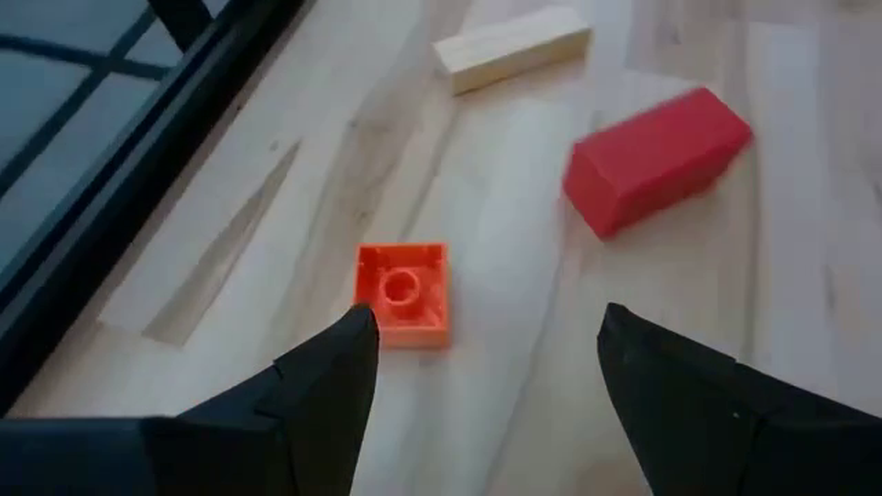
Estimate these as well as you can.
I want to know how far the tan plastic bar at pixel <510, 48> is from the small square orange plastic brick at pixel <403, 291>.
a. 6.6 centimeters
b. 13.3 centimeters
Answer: b. 13.3 centimeters
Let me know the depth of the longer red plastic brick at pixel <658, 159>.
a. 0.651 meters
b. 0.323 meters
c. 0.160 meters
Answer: c. 0.160 meters
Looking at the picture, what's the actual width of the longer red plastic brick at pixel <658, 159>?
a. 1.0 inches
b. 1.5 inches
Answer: b. 1.5 inches
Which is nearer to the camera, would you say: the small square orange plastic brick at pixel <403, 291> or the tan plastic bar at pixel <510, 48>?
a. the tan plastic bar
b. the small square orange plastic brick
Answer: b. the small square orange plastic brick
